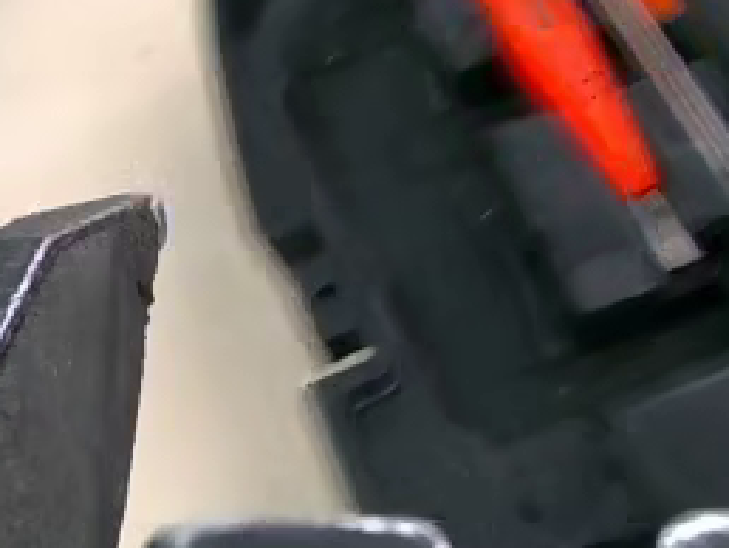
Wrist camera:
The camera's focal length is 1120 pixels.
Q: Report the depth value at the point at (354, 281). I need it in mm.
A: 224 mm.
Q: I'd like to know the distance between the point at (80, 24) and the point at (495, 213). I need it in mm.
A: 148 mm.
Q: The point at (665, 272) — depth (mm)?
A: 226 mm.
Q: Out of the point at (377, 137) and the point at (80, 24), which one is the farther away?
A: The point at (80, 24).
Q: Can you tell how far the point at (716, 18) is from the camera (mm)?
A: 257 mm.
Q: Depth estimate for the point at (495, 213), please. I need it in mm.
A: 254 mm.
